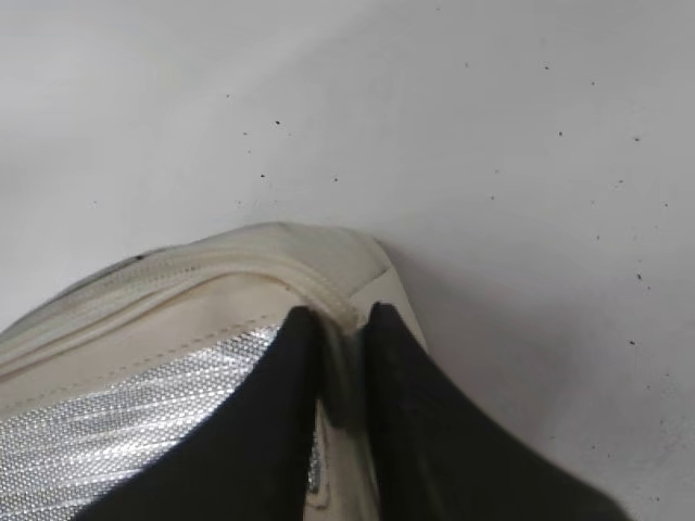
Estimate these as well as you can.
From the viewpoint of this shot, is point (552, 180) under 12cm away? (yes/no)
no
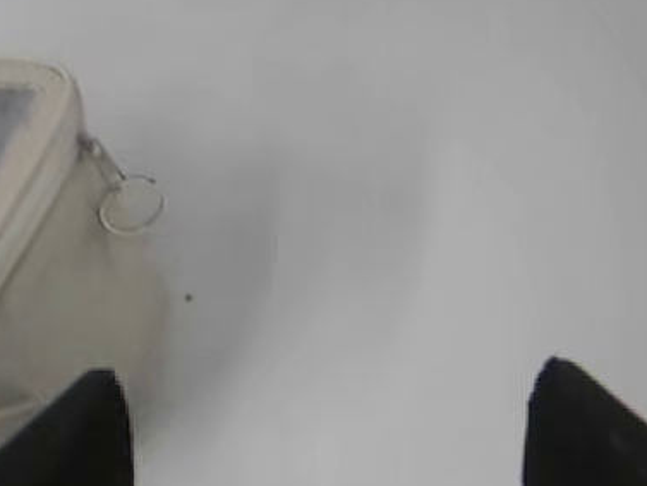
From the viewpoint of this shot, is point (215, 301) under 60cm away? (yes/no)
yes
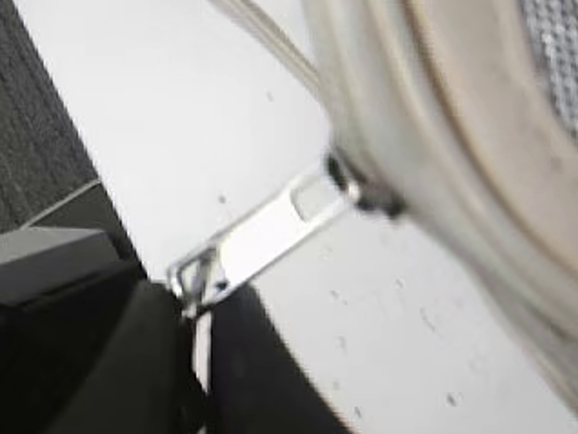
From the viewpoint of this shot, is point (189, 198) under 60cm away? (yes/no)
yes
